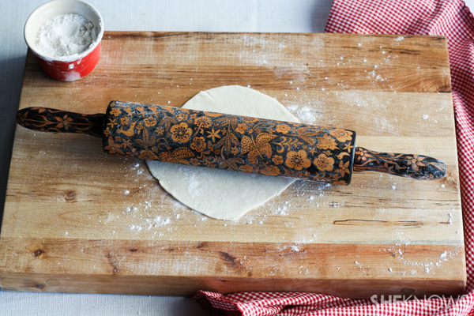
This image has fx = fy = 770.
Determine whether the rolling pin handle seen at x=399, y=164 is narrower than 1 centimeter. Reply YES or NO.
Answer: NO
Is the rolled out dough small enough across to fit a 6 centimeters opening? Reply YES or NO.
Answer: NO
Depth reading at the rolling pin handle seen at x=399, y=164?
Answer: About 74.2 centimeters
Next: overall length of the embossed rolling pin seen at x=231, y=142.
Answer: About 41.9 centimeters
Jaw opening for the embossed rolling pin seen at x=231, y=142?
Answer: About 5.0 centimeters
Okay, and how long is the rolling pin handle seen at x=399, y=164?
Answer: About 9.0 centimeters
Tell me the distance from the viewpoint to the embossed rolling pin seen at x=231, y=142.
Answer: About 74.4 centimeters
